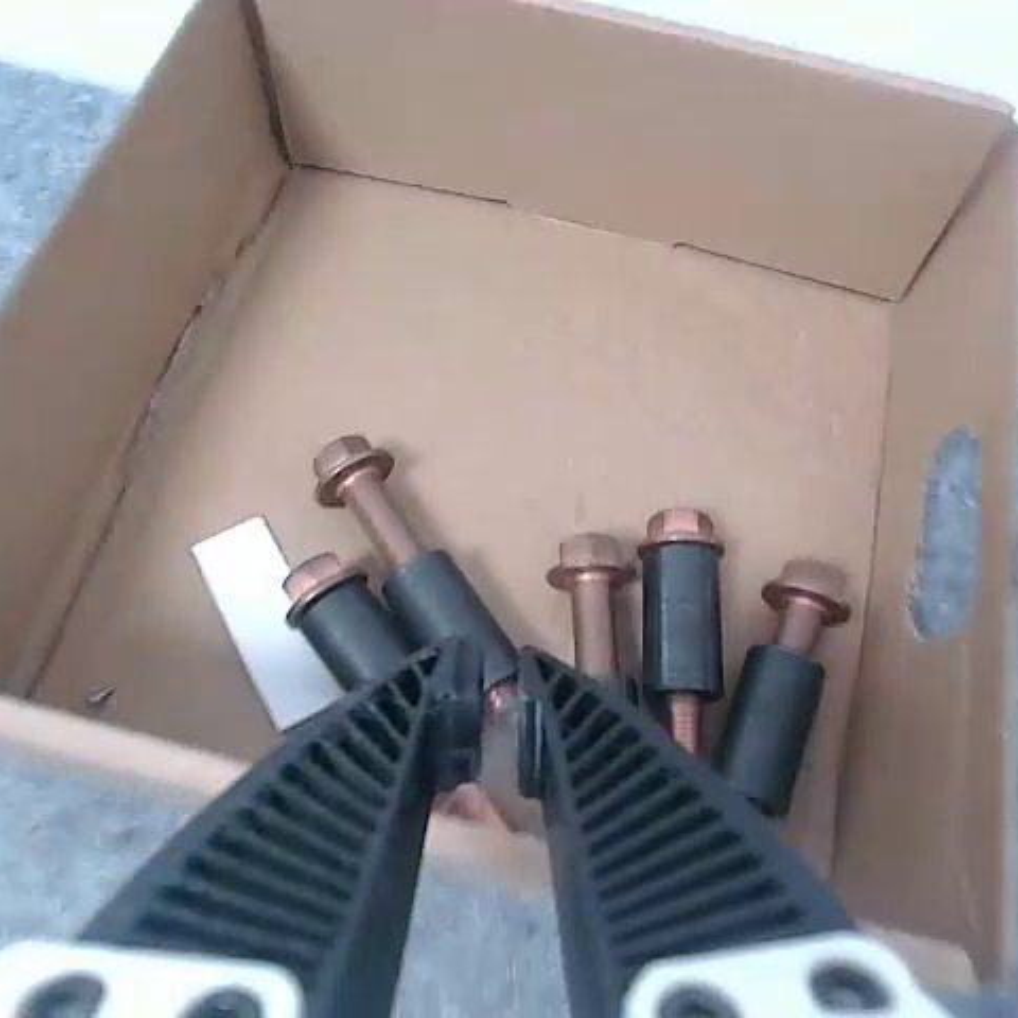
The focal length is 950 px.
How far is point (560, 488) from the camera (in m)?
0.249
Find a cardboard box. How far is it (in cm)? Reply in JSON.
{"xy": [584, 128], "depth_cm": 25.5}
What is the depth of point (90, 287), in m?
0.202
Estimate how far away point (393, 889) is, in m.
0.096
